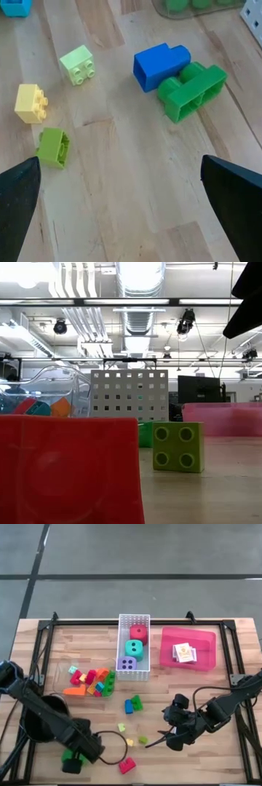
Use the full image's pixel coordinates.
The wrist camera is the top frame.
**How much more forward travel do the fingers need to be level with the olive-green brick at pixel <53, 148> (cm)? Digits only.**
10.4

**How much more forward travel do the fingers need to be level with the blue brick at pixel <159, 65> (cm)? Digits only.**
15.7

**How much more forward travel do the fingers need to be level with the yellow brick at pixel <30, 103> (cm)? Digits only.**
13.7

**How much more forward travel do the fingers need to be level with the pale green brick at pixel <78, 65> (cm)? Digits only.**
16.7

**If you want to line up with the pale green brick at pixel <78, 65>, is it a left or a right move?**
left

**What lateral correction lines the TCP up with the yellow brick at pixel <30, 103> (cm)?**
8.5 left

